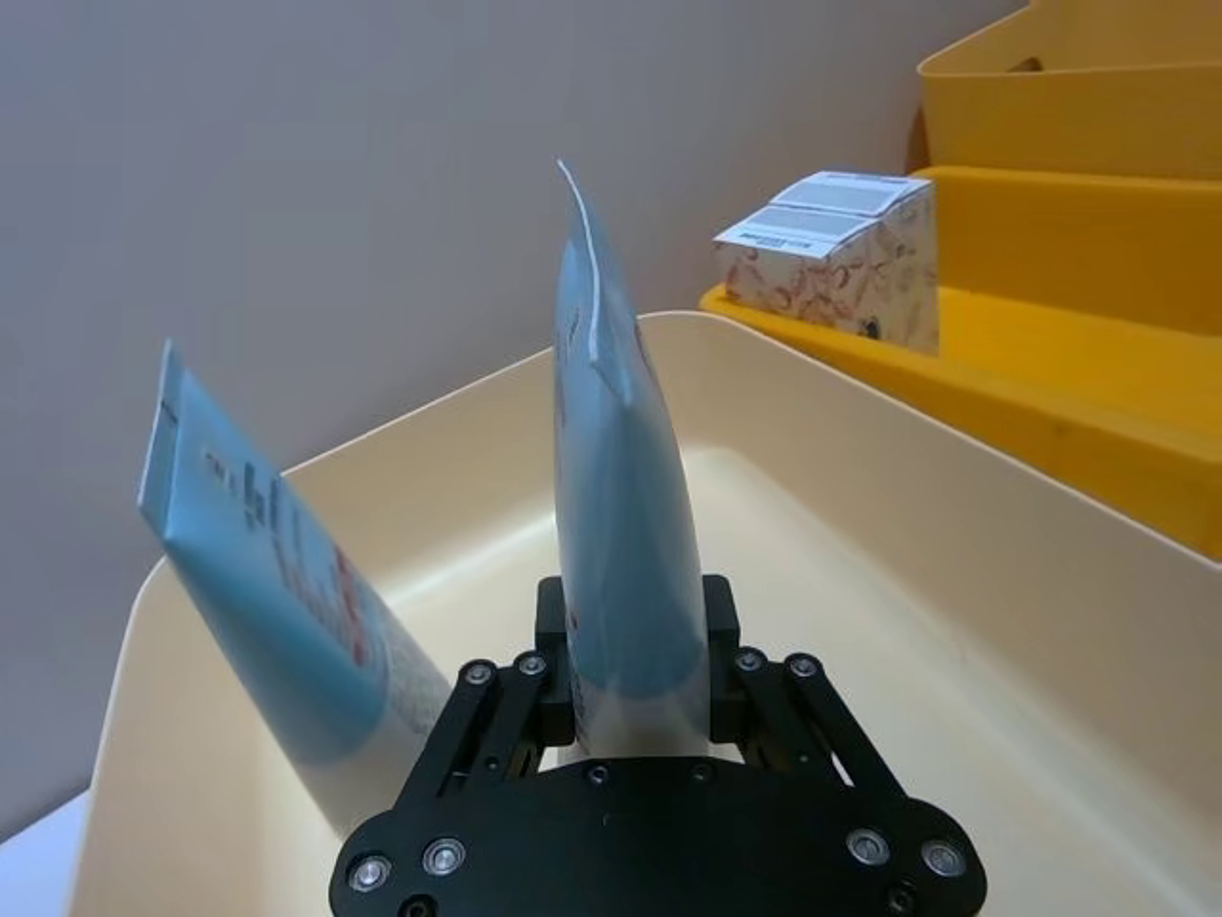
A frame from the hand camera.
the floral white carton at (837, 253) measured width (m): 0.10
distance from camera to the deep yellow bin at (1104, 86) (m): 0.33
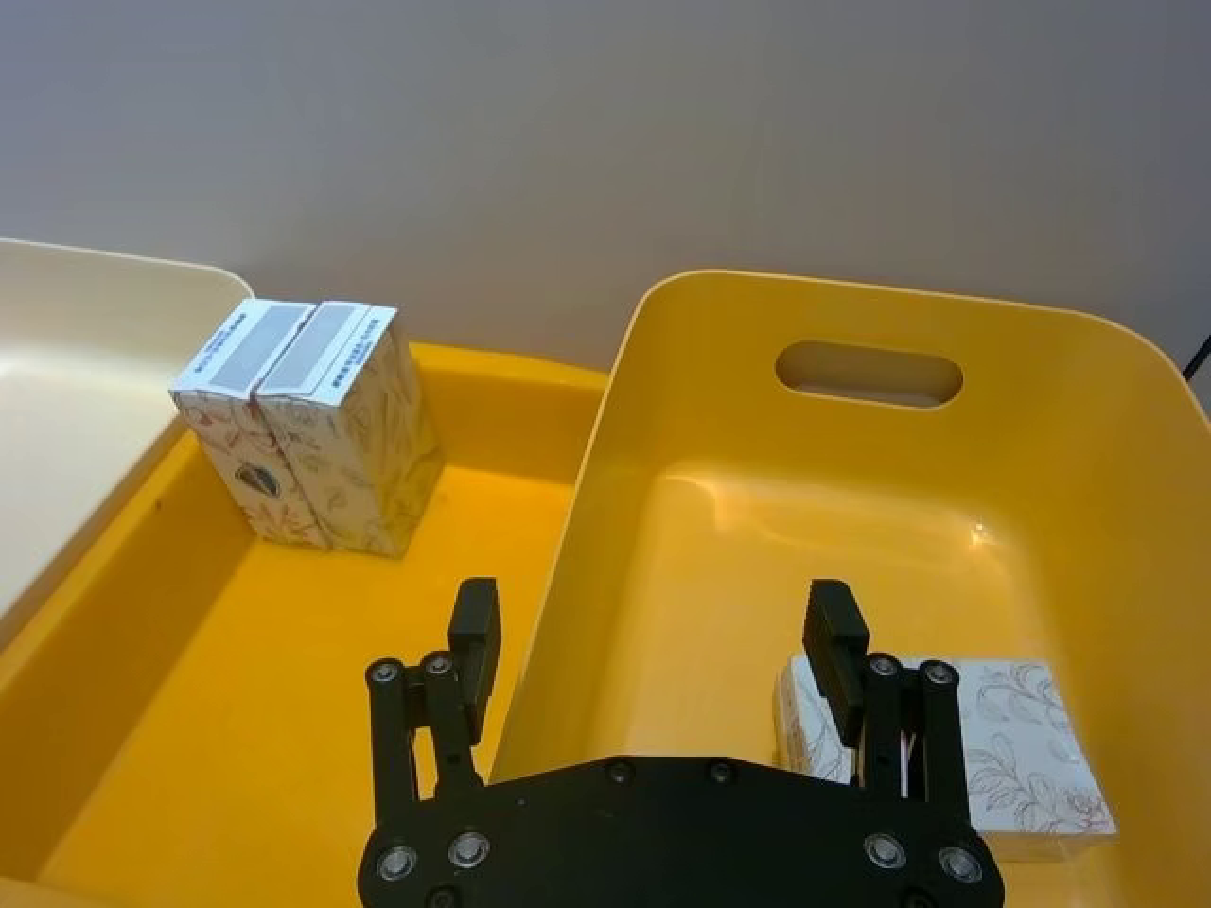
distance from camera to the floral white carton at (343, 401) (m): 0.27
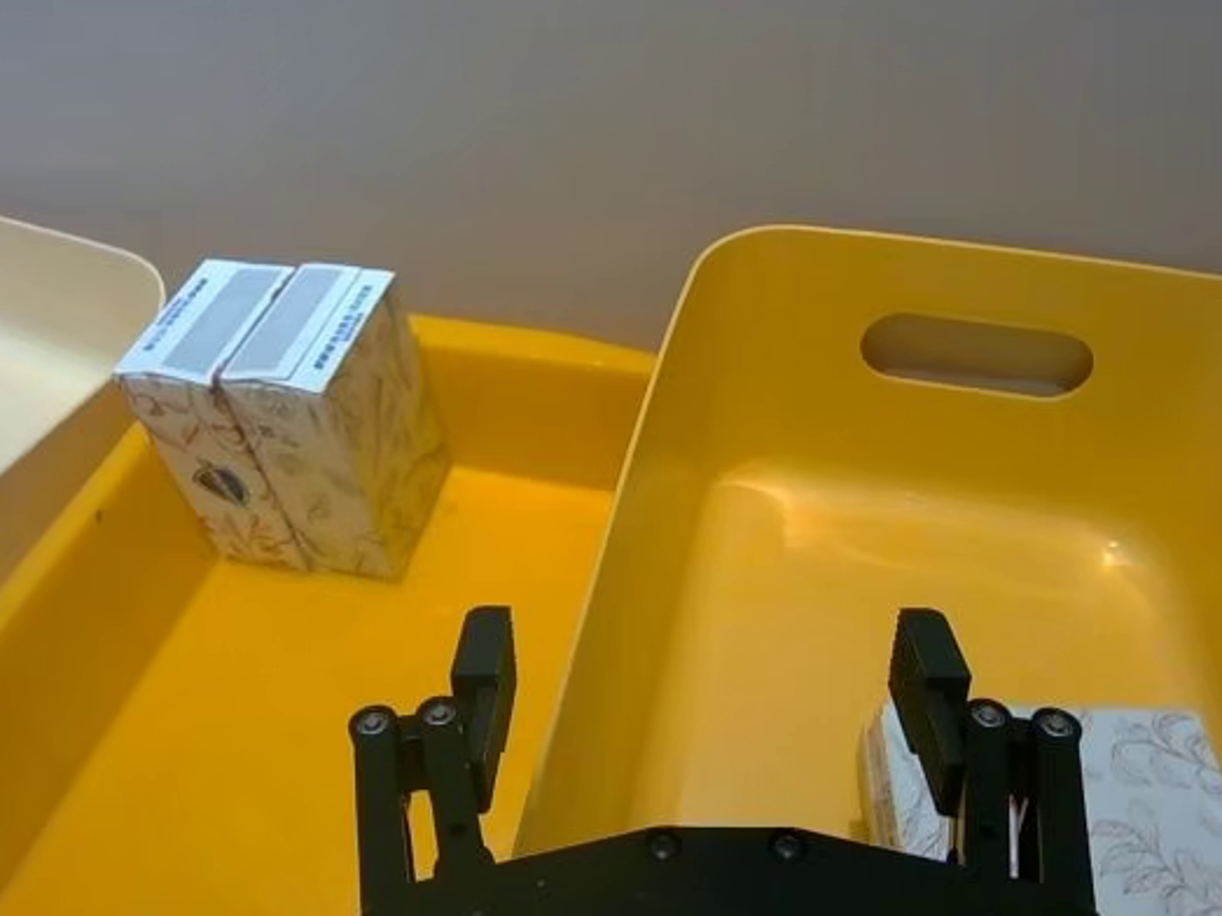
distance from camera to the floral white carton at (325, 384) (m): 0.27
